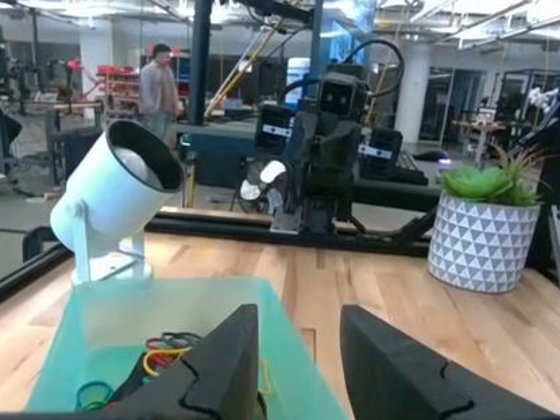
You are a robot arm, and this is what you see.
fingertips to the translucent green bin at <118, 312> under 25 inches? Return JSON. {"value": true}
